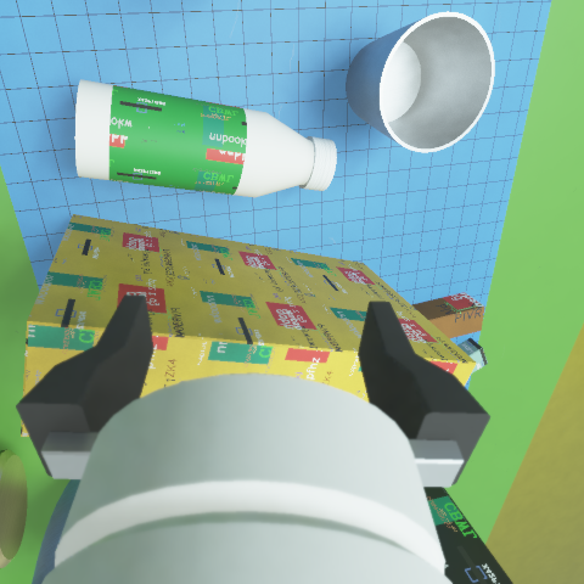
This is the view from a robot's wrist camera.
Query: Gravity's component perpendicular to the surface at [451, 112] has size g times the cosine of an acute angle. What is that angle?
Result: Roughly 82 deg.
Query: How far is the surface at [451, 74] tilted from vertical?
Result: Roughly 8 deg.
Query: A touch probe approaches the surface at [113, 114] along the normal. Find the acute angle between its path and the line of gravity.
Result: Roughly 30 deg.
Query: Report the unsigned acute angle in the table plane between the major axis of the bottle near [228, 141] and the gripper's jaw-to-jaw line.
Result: Roughly 9 deg.
